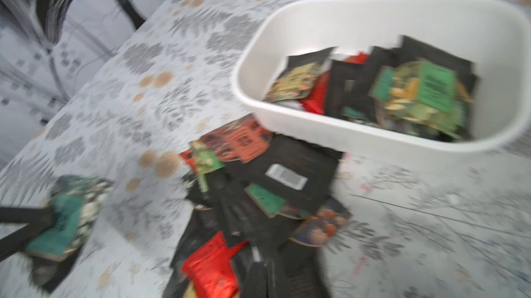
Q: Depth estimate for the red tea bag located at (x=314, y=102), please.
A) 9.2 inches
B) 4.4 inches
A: A
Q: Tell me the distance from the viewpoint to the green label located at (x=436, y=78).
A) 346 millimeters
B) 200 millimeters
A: B
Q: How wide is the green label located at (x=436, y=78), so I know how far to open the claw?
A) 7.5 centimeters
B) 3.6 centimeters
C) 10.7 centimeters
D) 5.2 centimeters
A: B
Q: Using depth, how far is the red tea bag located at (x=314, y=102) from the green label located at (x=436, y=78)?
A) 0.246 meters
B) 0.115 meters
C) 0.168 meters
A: B
